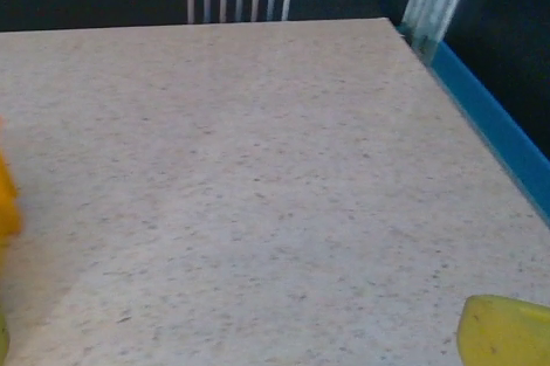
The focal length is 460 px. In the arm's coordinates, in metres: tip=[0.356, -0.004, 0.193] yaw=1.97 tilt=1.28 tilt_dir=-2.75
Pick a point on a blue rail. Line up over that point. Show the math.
Blue rail: pixel (515, 147)
Where the gripper would land: below the image
Gap right in the image ≈ 0.285 m
Gap up in the image ≈ 0.279 m
Image right, in the arm's axes = (cos(yaw), sin(yaw)) = (cos(1.97), sin(1.97)) = (-0.389, 0.921)
Image up, in the arm's axes = (-sin(yaw), cos(yaw)) = (-0.921, -0.389)
Move = gap right × image right + gap up × image up = 0.285 × (-0.389, 0.921) + 0.279 × (-0.921, -0.389) = (-0.368, 0.154) m
Goal = tip + move = (0.356, -0.004) + (-0.368, 0.154) = (-0.012, 0.150) m
Length of the move = √((-0.368)² + 0.154²) = 0.399 m
Lined up already (within 0.02 m)? 0.399 ≥ 0.02, so no
